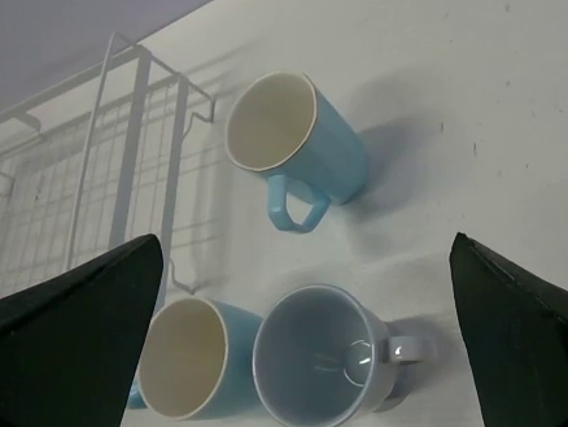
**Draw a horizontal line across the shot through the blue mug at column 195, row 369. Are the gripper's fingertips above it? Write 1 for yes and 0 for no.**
1

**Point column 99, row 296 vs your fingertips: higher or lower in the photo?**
lower

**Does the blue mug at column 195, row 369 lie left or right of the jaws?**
left

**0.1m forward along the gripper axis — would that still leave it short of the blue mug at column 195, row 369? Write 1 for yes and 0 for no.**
0

